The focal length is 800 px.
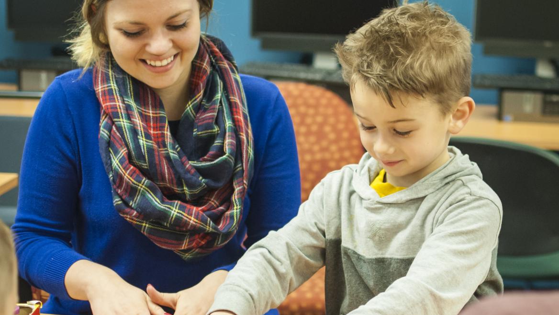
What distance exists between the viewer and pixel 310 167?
2.26 meters

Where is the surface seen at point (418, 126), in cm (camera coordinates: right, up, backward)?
(20, 4, -113)

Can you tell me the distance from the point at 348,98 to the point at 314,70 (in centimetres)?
22

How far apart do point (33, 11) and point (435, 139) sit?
2968 mm

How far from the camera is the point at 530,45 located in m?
3.47

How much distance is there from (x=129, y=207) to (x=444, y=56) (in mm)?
590

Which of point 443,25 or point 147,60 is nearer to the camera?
point 443,25

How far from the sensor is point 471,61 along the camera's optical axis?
1.21m

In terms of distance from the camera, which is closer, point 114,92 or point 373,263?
point 373,263

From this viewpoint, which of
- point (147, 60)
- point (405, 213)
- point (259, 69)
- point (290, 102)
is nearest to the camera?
point (405, 213)

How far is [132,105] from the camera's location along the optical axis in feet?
4.64

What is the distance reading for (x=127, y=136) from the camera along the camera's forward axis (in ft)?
4.56

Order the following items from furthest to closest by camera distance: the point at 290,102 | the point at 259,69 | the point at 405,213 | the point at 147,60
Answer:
the point at 259,69
the point at 290,102
the point at 147,60
the point at 405,213

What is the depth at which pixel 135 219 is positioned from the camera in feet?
4.51

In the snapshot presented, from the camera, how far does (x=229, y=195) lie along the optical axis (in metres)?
1.47

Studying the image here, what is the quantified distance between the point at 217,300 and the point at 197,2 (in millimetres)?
588

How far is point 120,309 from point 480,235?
54 centimetres

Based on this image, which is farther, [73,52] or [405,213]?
[73,52]

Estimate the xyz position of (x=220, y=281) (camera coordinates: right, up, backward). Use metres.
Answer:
(-0.10, -0.20, -1.33)

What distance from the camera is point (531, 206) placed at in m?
2.33

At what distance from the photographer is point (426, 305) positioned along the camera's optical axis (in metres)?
1.04

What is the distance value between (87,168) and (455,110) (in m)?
0.66

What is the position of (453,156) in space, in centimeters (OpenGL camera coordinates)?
(26, 0, -121)
